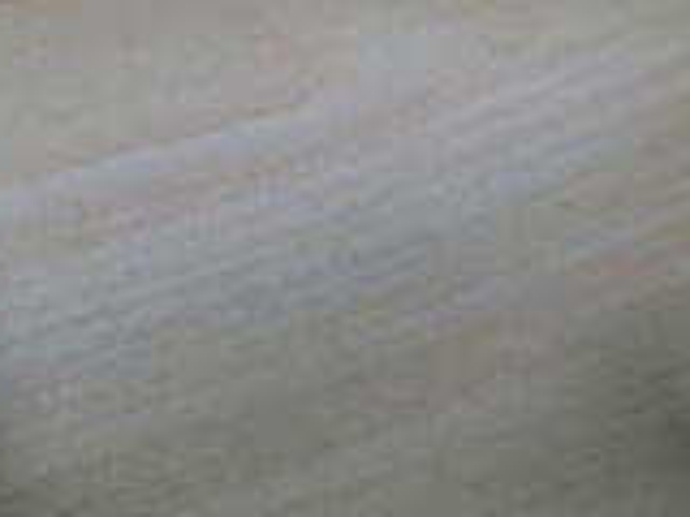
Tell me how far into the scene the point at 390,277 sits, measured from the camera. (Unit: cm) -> 11.4 cm
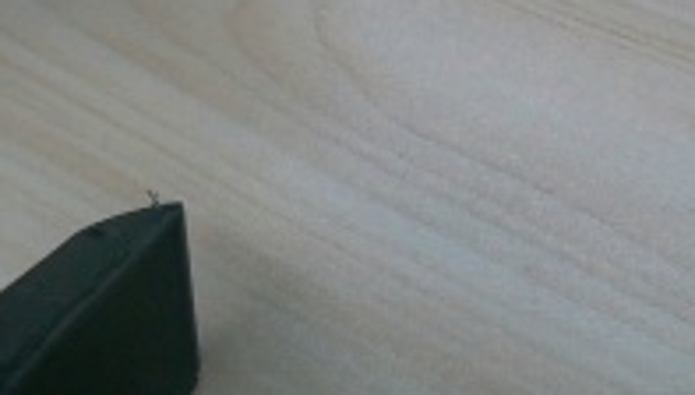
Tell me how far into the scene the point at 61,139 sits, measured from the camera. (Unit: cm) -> 12.6 cm
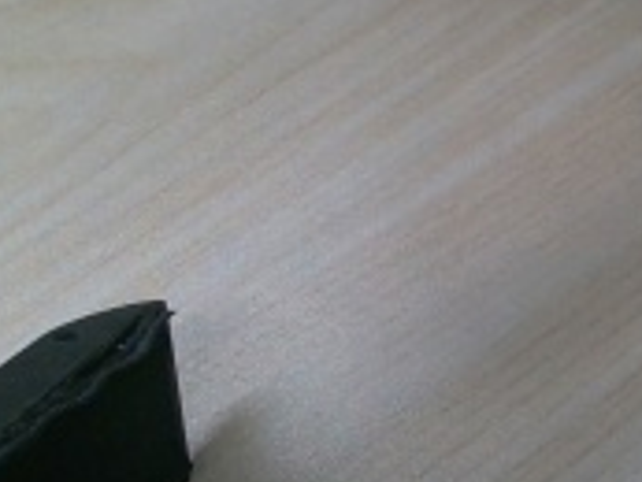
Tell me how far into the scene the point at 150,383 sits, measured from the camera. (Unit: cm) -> 8.6 cm
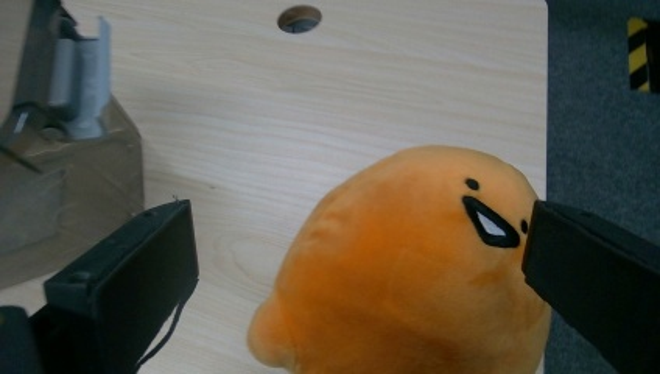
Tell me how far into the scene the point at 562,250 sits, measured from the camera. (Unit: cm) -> 7.6 cm
